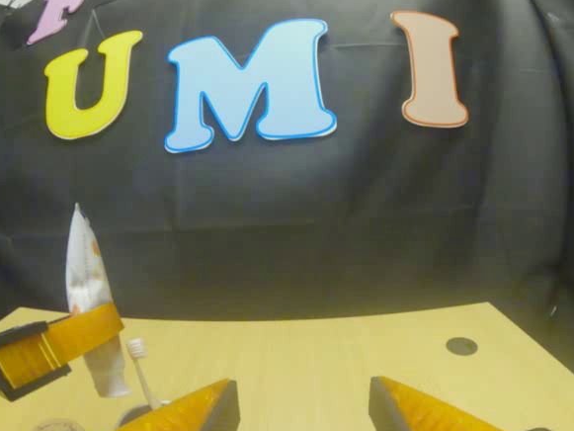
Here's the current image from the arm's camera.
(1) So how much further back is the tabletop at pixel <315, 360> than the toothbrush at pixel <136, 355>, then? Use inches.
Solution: 6.0 inches.
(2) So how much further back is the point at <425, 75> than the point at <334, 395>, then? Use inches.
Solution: 7.8 inches.
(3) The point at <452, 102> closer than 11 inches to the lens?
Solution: No.
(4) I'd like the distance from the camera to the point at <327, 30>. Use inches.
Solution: 20.6 inches.
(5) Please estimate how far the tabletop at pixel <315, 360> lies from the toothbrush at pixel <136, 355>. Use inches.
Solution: 9.8 inches.
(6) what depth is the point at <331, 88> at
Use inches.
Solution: 21.1 inches.
